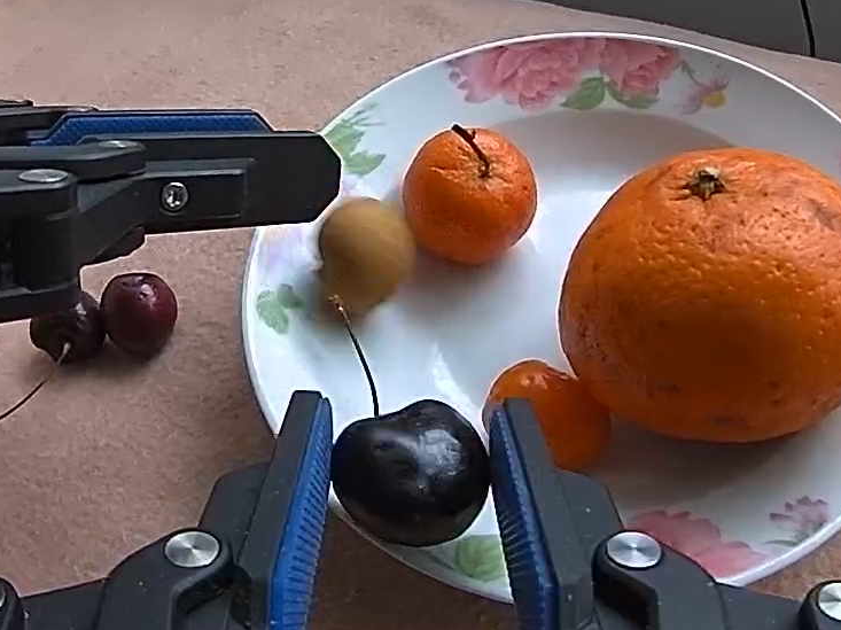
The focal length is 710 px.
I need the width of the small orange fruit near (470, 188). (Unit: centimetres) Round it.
4 cm
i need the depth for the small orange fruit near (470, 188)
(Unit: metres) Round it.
0.18 m
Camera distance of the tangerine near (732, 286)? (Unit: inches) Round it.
4 in
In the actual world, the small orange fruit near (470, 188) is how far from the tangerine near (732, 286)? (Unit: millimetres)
83 mm
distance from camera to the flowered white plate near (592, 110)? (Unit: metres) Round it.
0.22 m
